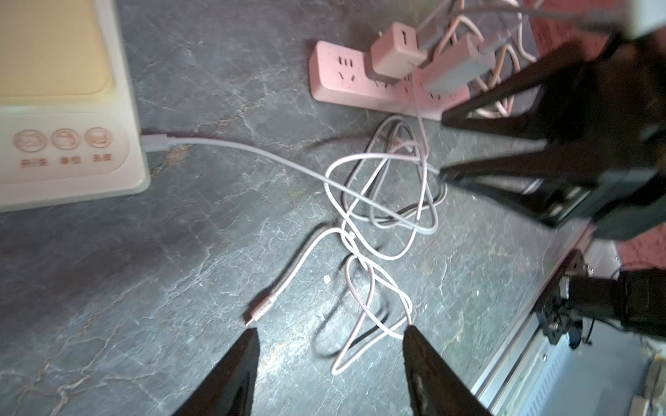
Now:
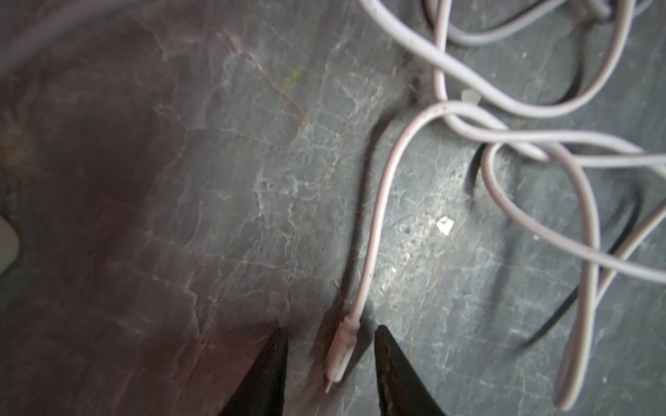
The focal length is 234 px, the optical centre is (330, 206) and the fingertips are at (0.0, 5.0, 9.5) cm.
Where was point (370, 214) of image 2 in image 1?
[300, 256]
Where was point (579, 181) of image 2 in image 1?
[372, 284]
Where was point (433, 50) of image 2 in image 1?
[345, 214]
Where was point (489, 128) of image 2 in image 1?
[354, 248]
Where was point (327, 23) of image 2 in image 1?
[316, 184]
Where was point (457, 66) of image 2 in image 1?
[351, 222]
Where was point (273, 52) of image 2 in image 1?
[294, 181]
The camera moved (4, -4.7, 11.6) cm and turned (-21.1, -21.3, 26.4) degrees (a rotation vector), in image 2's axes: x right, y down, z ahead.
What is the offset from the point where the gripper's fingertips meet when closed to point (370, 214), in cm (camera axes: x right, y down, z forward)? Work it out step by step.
Match in image 1: (300, 256)
Lens distortion: small, but non-square pixels can throw off triangulation
Depth by eye: about 9.6 cm
Right of the camera = (x - centre x) * depth / focal length = (370 - 330) * 9.6 / 234 = 1.6 cm
Down from the camera = (y - centre y) * depth / focal length = (214 - 206) * 9.6 / 234 = 0.3 cm
Offset = (right, down, depth) - fingertips = (1.6, 0.3, 9.6) - (0.0, 5.0, 9.5) = (1.6, -4.7, 0.1) cm
Between the fingers? no
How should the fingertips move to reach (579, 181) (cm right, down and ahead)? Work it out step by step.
Match in image 1: (372, 284)
Lens distortion: small
Corrected for the turn = (372, 284) rotated by (21.1, 21.3, -26.4) degrees = (483, 151)
Parallax in x = 483 - 579 = -96 px
Pixels from centre = 483 - 330 = 153 px
Depth = (focal length * move right - pixels from centre * move ahead) / parallax = (234 * 4 - 153 * 11.6) / (-96) = (936 - 1774.8) / (-96) = -838.8 / (-96) = 8.7 cm
Right of the camera = (x - centre x) * depth / focal length = (579 - 330) * 8.7 / 234 = 9.3 cm
Down from the camera = (y - centre y) * depth / focal length = (181 - 206) * 8.7 / 234 = -0.9 cm
Offset = (right, down, depth) - fingertips = (9.3, -0.9, 8.7) - (0.0, 5.0, 9.5) = (9.3, -5.9, -0.8) cm
Between the fingers? no
